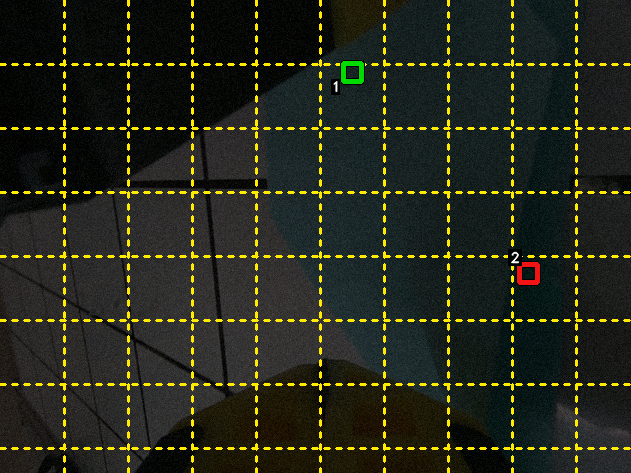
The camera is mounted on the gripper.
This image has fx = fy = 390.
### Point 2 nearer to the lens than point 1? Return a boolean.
true

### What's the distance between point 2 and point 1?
Point 2 and point 1 sit about 7.2 cm from each other.

